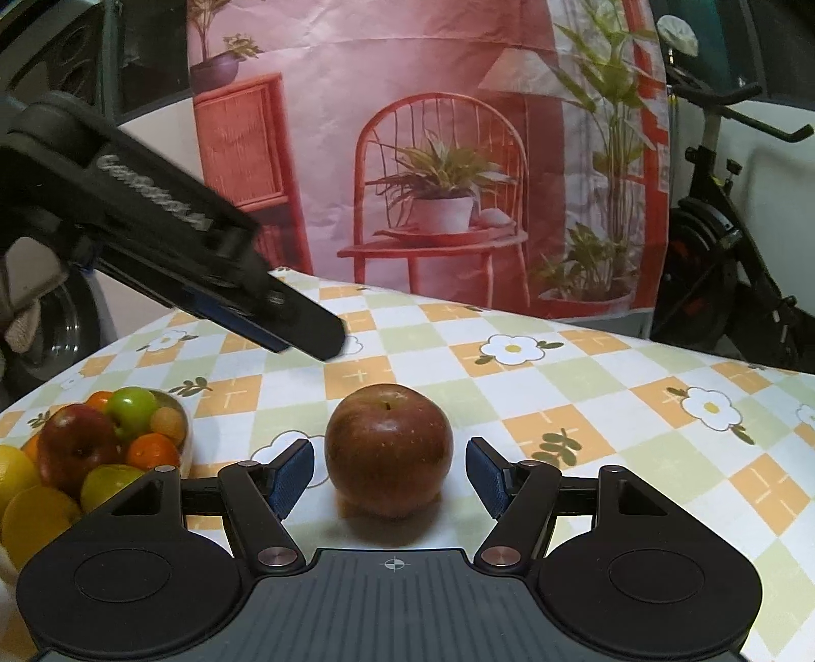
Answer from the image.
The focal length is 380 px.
How wide do my fingers need to spread to hold the dark red apple seen at (388, 442)? Measure in inches.
2.2 in
What depth does the camera see the dark red apple seen at (388, 442) at? Measure in inches.
6.1 in
